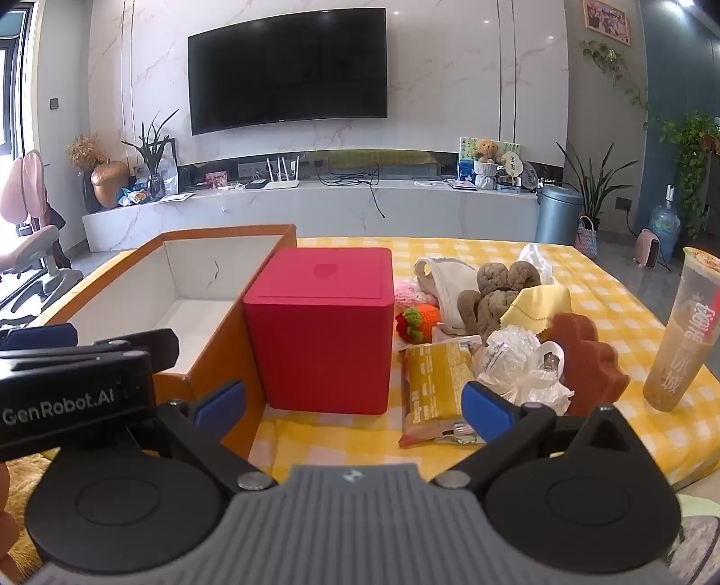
[request] In this picture, how far from the camera is pixel (90, 201)?
[reply] 1.78 meters
[request] What's the depth to the brown plush at (492, 297)?
[reply] 0.36 meters
[request] Work out how far the brown plush at (492, 297) is from the red box at (322, 329).
[reply] 0.21 meters
[request] Could you estimate how far the red box at (322, 329) is from the camera?
[reply] 0.25 meters
[request] In three-dimensional space, how far apart are pixel (426, 87) and pixel (102, 166)?
[reply] 2.15 meters
[request] Depth of pixel (183, 389) from the viewer?
[reply] 0.17 meters
